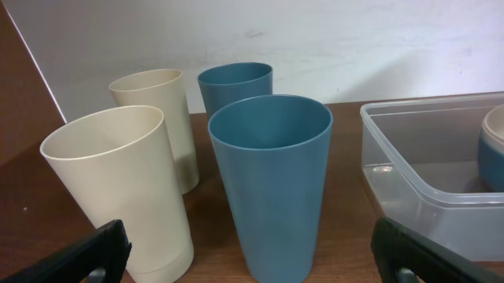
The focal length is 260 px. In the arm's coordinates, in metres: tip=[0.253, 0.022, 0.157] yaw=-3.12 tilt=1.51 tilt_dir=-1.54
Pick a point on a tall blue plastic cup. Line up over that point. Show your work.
Tall blue plastic cup: pixel (270, 129)
Where the gripper would land: below the image
Error right in the image ≈ 0.014 m
Error up in the image ≈ 0.150 m
Image right, in the arm's axes = (cos(yaw), sin(yaw)) = (cos(-3.12), sin(-3.12)) = (-1.000, -0.022)
Image up, in the arm's axes = (-sin(yaw), cos(yaw)) = (0.022, -1.000)
Move = error right × image right + error up × image up = 0.014 × (-1.000, -0.022) + 0.150 × (0.022, -1.000) = (-0.011, -0.150) m
Goal = tip + move = (0.253, 0.022) + (-0.011, -0.150) = (0.242, -0.128) m
Distance to move = √((-0.011)² + (-0.150)²) = 0.150 m
Lined up to begin with (within 0.02 m)? 0.150 ≥ 0.02, so no
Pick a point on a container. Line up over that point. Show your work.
Container: pixel (420, 133)
Where the gripper would land: below the image
Error right in the image ≈ 0.227 m
Error up in the image ≈ 0.252 m
Image right, in the arm's axes = (cos(yaw), sin(yaw)) = (cos(-3.12), sin(-3.12)) = (-1.000, -0.022)
Image up, in the arm's axes = (-sin(yaw), cos(yaw)) = (0.022, -1.000)
Move = error right × image right + error up × image up = 0.227 × (-1.000, -0.022) + 0.252 × (0.022, -1.000) = (-0.221, -0.257) m
Goal = tip + move = (0.253, 0.022) + (-0.221, -0.257) = (0.032, -0.235) m
Distance to move = √((-0.221)² + (-0.257)²) = 0.339 m
Lined up to begin with (within 0.02 m)? 0.339 ≥ 0.02, so no
